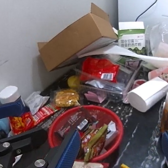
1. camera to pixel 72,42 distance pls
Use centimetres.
47.7cm
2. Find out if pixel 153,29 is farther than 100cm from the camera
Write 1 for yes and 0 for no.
0
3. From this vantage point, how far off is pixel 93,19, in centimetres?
43.6cm
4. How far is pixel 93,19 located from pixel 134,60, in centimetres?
26.0cm
